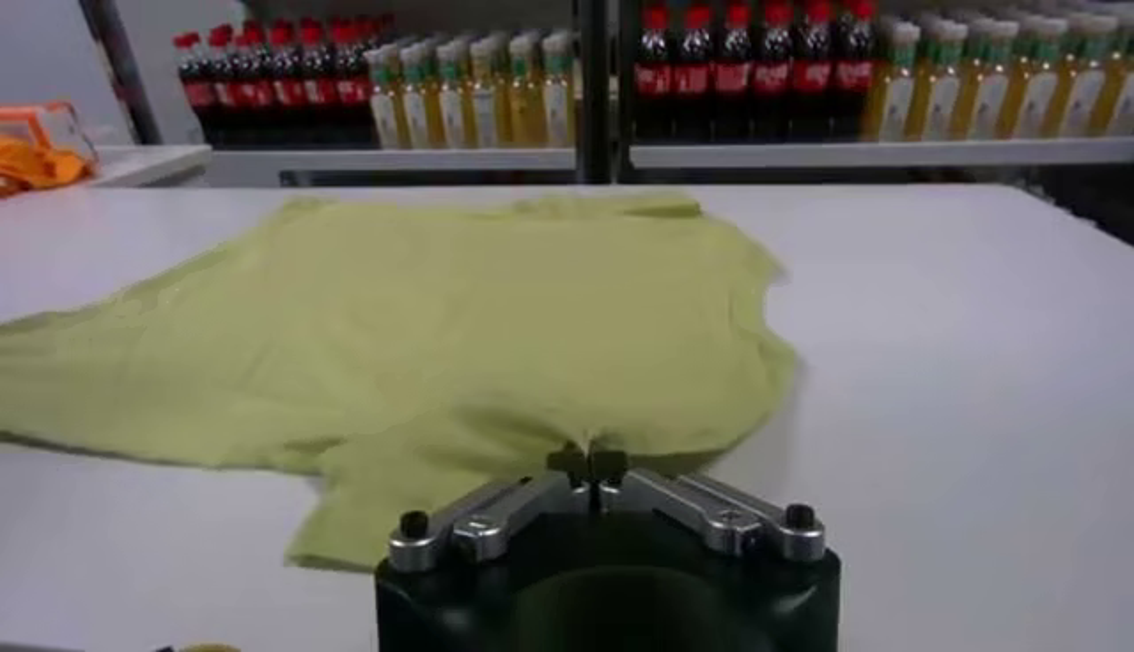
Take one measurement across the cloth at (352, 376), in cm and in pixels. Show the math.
True size ≈ 47.0 cm
Edges: (118, 454), (756, 243)
Size in pixels = √((756 − 118)² + (454 − 243)²) = 672 px
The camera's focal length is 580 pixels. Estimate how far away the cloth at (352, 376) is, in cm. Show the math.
Depth = focal length × true size / size in pixels = 580 × 47.0 / 672 = 40.6 cm
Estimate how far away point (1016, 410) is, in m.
0.305
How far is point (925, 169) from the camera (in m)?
1.190
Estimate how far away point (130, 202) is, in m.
0.715
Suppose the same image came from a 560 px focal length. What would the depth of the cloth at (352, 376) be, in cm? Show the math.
Depth = focal length × true size / size in pixels = 560 × 47.0 / 672 = 39.2 cm
